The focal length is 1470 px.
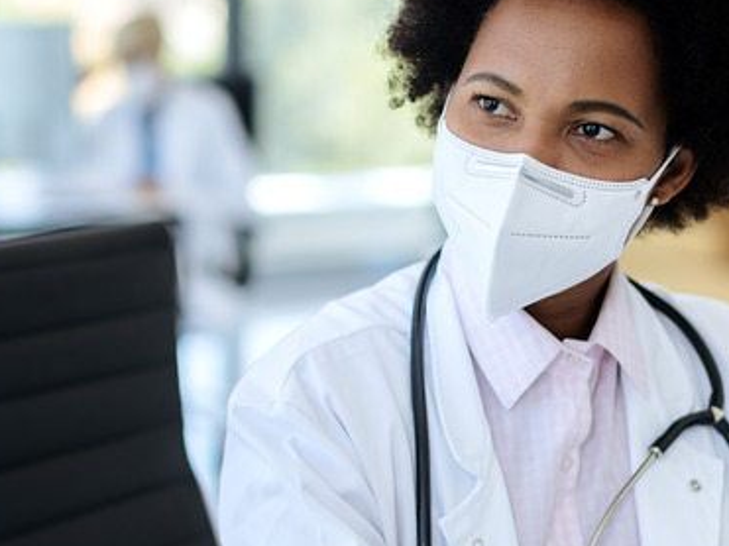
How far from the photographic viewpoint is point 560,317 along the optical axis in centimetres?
138

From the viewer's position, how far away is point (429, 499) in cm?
119

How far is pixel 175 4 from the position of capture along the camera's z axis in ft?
21.4

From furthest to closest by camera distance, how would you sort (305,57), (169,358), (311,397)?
1. (305,57)
2. (169,358)
3. (311,397)

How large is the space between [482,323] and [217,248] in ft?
9.86

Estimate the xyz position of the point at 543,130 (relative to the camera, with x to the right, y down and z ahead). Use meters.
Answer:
(0.15, -0.12, 1.26)

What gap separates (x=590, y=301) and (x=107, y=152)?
342cm

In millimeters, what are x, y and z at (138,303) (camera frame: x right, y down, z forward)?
(-235, 32, 1524)

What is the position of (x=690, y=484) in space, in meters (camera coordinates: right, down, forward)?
(0.28, 0.18, 1.29)

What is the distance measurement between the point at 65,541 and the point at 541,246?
563mm

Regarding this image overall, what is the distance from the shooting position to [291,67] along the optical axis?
6.85 meters

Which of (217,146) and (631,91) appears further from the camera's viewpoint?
(217,146)

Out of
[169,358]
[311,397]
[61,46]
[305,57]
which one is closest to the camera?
[311,397]

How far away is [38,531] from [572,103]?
654 mm

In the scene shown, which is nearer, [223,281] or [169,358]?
[169,358]

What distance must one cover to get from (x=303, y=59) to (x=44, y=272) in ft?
18.1

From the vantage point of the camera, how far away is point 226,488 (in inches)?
47.2

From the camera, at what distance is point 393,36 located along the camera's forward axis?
148 cm

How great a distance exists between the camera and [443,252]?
1335mm

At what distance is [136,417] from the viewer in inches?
59.9

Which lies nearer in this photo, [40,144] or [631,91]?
[631,91]

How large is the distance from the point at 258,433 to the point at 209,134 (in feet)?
11.1

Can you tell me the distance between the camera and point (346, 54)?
698cm
